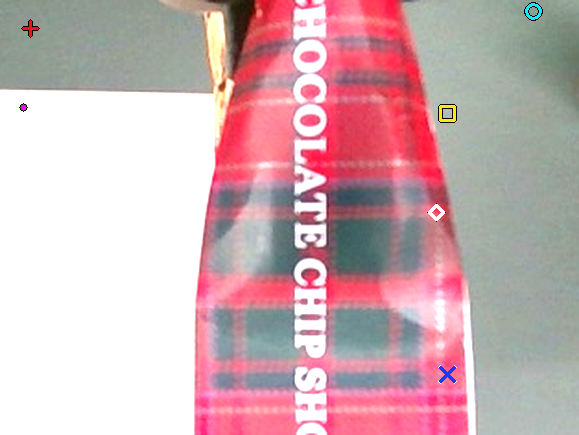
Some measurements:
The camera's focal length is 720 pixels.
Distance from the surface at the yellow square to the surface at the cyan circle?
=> ~9.5 centimeters
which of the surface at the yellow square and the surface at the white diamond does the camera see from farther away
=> the surface at the yellow square
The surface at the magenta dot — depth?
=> ~46.9 centimeters
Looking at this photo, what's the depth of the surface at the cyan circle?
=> ~49.8 centimeters
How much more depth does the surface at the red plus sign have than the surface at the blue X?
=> ~39.6 centimeters
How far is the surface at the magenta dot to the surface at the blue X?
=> ~43.6 centimeters
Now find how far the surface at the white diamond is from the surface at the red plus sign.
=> ~45.6 centimeters
